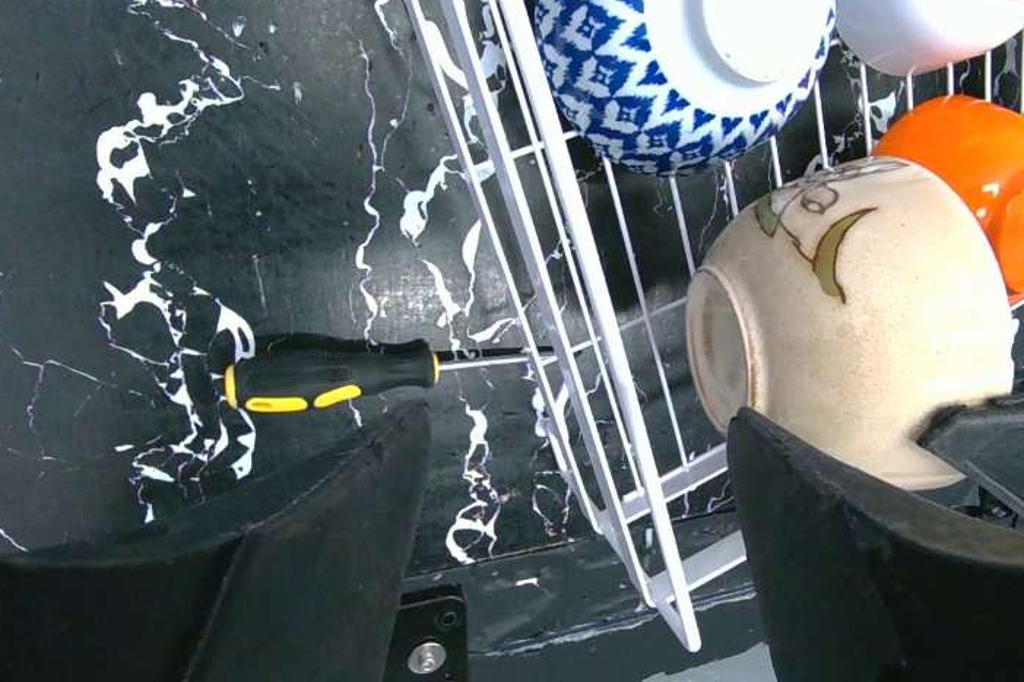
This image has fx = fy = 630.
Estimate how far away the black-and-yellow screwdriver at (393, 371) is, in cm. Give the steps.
Physical span ≈ 12.9 cm
Opposite edges: (224, 385), (522, 362)
Apparent span = √((522 − 224)² + (385 − 362)²) = 299 px
Depth = focal length × physical span ÷ apparent span = 630 × 12.9 ÷ 299 = 27.2 cm
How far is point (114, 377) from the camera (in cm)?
24.8
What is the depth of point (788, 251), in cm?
18.5
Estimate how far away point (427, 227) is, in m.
0.276
